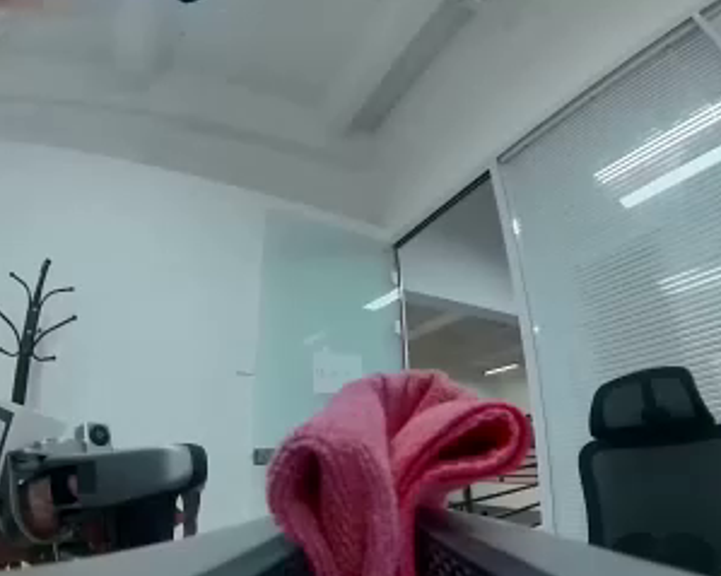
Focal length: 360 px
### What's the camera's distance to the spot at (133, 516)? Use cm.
The camera is 16.8cm from the spot at (133, 516).

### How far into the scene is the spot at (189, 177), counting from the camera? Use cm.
Around 196.4cm.

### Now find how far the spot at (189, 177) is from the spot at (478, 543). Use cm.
My estimate is 225.2cm.

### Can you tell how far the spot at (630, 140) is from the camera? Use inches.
Maybe 43.5in.

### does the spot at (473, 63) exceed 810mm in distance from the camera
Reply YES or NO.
YES

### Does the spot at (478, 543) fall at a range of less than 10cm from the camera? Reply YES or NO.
YES

